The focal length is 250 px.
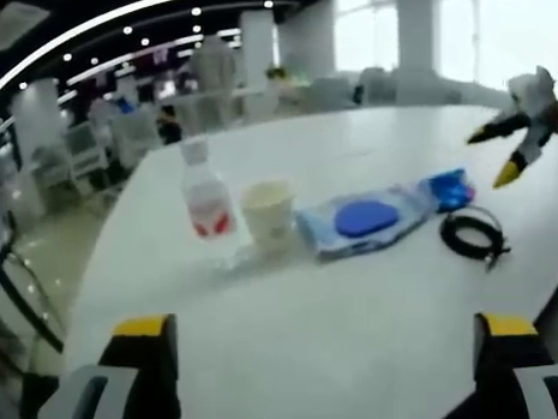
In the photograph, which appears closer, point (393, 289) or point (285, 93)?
point (393, 289)

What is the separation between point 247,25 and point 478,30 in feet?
15.317

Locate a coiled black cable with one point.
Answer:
(473, 233)

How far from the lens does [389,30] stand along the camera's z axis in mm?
2689

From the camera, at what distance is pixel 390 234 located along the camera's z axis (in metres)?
0.345

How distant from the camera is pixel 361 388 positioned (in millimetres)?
177

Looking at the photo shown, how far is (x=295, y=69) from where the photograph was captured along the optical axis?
5.426 metres

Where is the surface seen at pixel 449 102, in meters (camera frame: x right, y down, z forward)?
(1.867, -1.237, 2.213)

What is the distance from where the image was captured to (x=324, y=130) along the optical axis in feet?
2.961

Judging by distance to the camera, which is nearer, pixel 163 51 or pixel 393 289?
pixel 393 289

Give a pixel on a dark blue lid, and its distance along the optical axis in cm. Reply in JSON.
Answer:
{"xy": [363, 219], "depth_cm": 37.9}

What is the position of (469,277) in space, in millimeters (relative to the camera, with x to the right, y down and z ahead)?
(241, 90, 251)

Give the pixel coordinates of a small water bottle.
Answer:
(205, 199)

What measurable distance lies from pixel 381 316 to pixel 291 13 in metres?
6.708

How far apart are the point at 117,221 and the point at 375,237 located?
0.544 metres

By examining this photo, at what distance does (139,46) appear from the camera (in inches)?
168.55

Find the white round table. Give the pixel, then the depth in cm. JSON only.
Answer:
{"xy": [324, 325], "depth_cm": 24.5}

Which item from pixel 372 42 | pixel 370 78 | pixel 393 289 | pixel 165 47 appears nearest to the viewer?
pixel 393 289

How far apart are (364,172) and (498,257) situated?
0.357 meters

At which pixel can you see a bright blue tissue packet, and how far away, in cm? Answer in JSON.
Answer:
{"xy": [450, 187], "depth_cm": 40.7}

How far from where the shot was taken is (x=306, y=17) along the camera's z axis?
14.427ft

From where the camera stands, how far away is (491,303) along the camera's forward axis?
0.209 meters

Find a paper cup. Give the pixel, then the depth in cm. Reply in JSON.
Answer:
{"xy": [268, 208], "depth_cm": 31.2}
